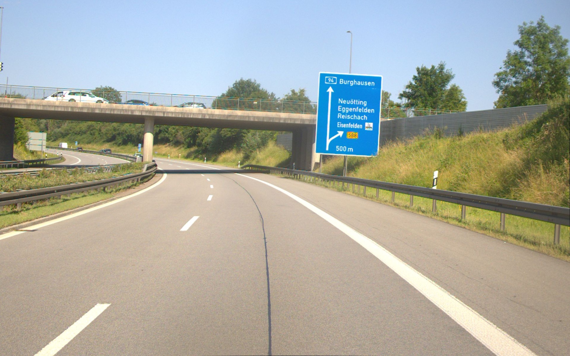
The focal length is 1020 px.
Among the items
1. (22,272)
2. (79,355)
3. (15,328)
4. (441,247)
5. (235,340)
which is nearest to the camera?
(79,355)

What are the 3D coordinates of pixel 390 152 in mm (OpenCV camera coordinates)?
(7532, -1543, 71298)

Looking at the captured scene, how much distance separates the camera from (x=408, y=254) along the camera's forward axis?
16462mm

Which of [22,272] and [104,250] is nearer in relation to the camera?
[22,272]

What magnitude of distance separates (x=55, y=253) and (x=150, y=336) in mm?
8383

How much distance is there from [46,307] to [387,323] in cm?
369

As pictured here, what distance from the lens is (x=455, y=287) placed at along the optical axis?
40.2ft

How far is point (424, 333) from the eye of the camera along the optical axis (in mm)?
9046

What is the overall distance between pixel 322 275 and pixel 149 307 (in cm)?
342

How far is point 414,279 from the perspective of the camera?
13.1 metres

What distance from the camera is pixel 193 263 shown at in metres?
15.0

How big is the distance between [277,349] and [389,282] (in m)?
4.69

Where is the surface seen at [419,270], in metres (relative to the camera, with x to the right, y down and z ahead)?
(1.88, 1.32, 14.04)

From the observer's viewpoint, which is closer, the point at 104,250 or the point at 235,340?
the point at 235,340

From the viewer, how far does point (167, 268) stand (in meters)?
14.4

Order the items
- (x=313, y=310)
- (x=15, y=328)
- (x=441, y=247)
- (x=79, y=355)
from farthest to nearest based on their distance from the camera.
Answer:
(x=441, y=247) → (x=313, y=310) → (x=15, y=328) → (x=79, y=355)

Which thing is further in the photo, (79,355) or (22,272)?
(22,272)

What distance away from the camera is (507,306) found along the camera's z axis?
1071 centimetres

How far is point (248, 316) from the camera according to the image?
10023 mm

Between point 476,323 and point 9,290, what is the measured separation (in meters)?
5.68

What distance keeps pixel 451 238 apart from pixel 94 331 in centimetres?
1129

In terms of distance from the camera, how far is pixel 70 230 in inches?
885

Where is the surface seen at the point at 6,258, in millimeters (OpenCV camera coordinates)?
(-4385, 1324, 16163)
